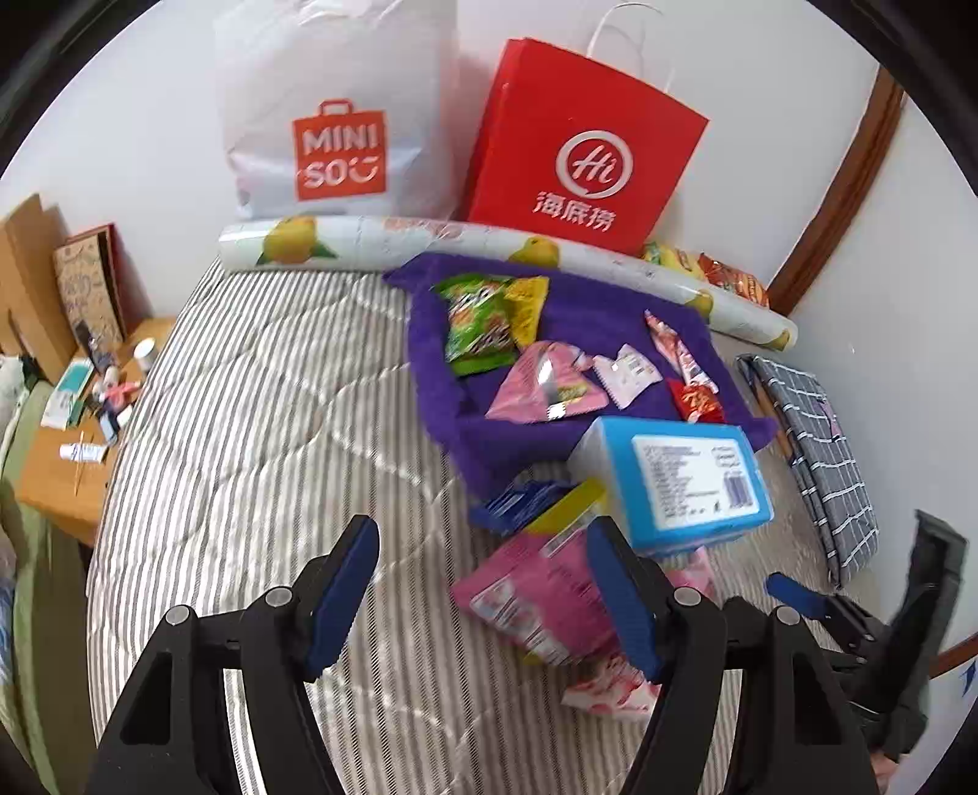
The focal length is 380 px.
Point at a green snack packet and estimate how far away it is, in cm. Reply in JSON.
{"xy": [480, 337], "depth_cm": 27.1}
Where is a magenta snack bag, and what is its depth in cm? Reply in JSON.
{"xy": [535, 589], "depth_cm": 17.0}
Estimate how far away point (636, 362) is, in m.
0.335
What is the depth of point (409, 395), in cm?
28.1
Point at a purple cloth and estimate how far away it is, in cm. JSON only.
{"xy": [592, 315], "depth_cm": 39.7}
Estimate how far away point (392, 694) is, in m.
0.161
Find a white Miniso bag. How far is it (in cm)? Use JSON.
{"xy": [300, 142], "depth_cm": 24.1}
